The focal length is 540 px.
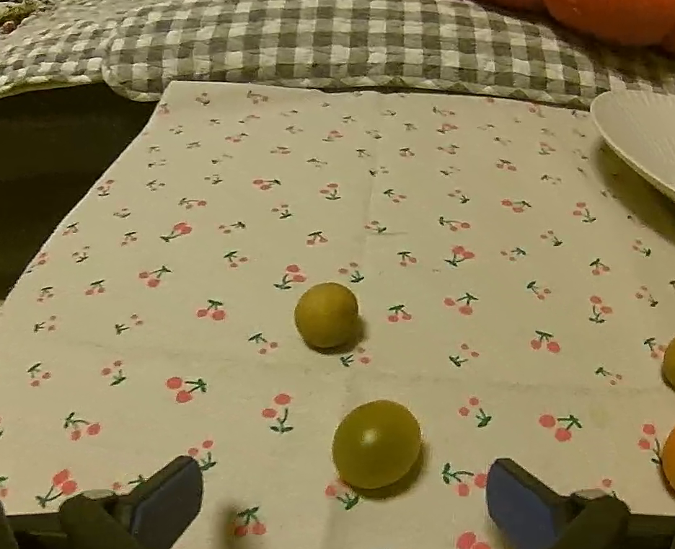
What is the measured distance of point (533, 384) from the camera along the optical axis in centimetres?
21.0

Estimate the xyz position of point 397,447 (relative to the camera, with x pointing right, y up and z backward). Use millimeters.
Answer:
(20, -57, -170)

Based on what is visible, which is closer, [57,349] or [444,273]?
[57,349]

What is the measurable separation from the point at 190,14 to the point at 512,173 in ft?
1.10

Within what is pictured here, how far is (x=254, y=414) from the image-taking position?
20.1 cm

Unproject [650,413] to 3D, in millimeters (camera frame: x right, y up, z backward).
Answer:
(133, -55, -194)

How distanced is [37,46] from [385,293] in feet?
1.66

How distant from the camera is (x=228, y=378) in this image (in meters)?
0.21

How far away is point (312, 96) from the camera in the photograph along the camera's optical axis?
436 millimetres

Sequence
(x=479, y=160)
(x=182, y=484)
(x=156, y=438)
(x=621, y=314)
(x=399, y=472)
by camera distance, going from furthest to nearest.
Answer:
(x=479, y=160) → (x=621, y=314) → (x=156, y=438) → (x=399, y=472) → (x=182, y=484)

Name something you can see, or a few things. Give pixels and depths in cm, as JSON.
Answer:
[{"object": "green round fruit", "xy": [376, 444], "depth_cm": 16.8}, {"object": "yellow-brown fruit", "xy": [326, 314], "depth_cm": 21.8}]

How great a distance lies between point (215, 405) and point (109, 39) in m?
0.43

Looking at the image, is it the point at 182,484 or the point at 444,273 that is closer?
the point at 182,484

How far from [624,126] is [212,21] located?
0.36 meters

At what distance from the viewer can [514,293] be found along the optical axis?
253mm

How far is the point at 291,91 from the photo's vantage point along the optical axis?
0.44 meters

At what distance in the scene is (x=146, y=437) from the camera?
0.19 metres

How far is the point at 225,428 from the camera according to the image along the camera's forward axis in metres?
0.20
